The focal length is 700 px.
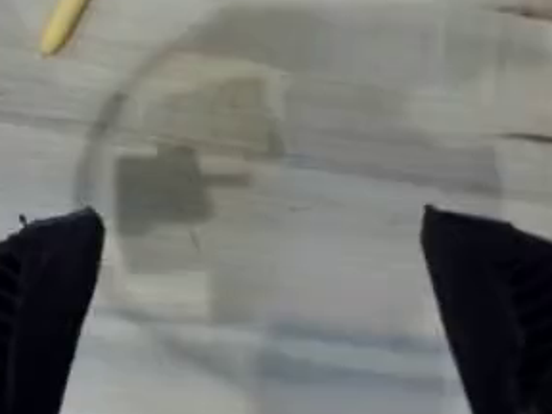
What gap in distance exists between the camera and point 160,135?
0.34m

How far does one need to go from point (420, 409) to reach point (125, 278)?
0.17 metres

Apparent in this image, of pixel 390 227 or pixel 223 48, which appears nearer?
pixel 223 48

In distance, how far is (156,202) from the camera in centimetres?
34.6

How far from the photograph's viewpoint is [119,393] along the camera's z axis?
0.36 meters

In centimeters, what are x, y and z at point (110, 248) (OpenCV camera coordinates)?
(-8.3, 2.0, 34.7)

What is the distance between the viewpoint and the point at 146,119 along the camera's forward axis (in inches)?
13.29

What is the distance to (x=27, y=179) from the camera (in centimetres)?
33.6

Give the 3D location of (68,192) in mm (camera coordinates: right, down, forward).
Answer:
(-102, -7, 340)

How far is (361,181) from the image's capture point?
355mm

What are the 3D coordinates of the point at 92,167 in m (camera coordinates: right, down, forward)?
(-0.089, -0.019, 0.339)

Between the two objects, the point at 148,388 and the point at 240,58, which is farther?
the point at 148,388

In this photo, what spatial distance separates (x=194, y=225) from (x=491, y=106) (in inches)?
6.35

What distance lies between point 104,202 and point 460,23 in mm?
197

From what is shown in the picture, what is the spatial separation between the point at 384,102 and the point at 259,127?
63 millimetres

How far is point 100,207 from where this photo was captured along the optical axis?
1.125ft

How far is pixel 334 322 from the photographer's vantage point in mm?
368

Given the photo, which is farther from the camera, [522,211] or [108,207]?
[522,211]

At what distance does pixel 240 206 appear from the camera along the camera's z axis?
0.35 m

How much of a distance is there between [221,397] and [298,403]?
1.60 inches

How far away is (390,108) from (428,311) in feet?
0.36
